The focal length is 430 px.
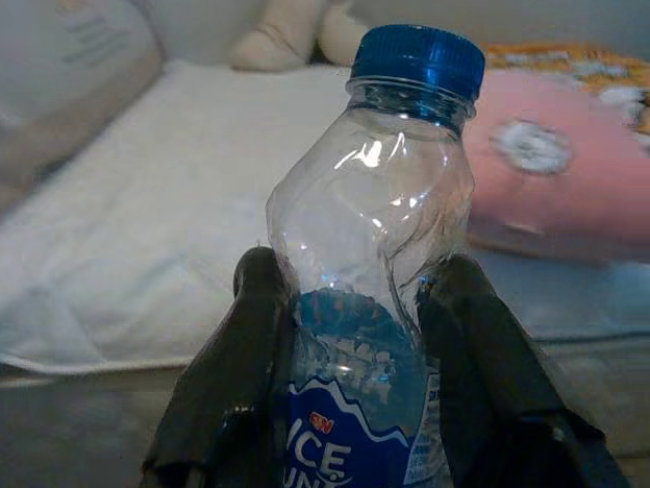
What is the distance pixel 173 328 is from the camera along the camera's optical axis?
16.62 inches

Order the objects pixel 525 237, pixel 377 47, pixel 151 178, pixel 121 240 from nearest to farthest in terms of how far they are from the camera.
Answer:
pixel 377 47
pixel 525 237
pixel 121 240
pixel 151 178

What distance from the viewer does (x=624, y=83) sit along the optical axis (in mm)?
1121

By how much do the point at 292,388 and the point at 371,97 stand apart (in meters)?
0.060

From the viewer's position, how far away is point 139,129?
0.833 meters

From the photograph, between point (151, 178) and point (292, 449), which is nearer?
point (292, 449)

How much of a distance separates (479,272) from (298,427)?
0.162ft

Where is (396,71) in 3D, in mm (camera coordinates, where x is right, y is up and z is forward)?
(14, 33, 79)

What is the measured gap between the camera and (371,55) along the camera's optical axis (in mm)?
82

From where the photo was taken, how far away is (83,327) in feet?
1.362

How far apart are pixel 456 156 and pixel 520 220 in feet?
1.150

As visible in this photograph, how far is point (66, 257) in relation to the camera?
46.9 cm

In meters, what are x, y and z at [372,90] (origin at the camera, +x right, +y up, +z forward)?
(0.010, 0.031, 0.085)

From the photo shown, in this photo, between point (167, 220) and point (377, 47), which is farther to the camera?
point (167, 220)

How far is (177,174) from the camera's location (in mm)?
652

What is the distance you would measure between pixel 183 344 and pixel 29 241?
0.238m

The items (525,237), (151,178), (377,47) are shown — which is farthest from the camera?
(151,178)

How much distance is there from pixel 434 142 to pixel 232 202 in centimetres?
51.3

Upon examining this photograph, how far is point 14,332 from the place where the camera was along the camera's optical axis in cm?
40.6

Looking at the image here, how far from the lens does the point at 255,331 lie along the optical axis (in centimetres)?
7.2

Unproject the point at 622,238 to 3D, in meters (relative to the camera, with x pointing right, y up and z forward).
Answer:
(0.284, 0.006, 0.400)

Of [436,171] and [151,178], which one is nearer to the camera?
[436,171]
